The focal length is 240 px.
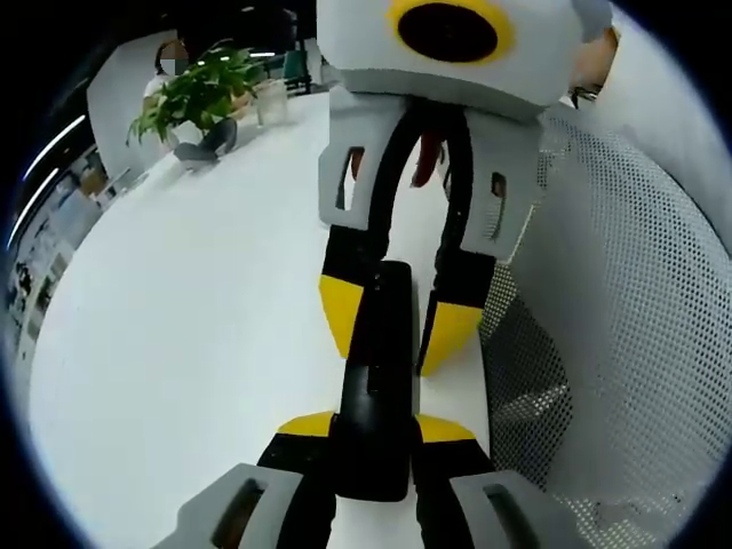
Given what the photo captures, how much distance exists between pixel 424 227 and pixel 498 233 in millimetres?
147

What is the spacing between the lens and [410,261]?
201 millimetres

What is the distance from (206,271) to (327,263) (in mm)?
178

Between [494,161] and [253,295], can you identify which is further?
[253,295]

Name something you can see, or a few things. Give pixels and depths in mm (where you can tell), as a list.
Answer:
- green potted plant (197, 101)
- black remote control (381, 378): 137 mm
- white desk (195, 332): 161 mm

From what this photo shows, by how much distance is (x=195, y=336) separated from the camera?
159 mm

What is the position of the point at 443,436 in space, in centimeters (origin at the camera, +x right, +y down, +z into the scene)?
(2.6, 5.7, 8.2)

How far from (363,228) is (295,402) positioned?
0.369 ft

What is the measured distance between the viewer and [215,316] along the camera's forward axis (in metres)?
0.171

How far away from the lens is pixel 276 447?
69mm

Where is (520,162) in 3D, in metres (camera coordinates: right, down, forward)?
(0.053, -0.048, 0.069)

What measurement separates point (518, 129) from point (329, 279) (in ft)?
0.336

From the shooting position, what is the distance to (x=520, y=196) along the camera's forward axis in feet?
0.250

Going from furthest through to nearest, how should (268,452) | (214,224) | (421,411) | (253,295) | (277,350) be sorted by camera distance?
1. (214,224)
2. (253,295)
3. (277,350)
4. (421,411)
5. (268,452)

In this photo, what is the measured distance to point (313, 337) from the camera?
0.162 metres

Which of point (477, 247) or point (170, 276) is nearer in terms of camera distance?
point (477, 247)

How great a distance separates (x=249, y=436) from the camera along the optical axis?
119 mm

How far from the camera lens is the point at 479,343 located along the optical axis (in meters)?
0.160
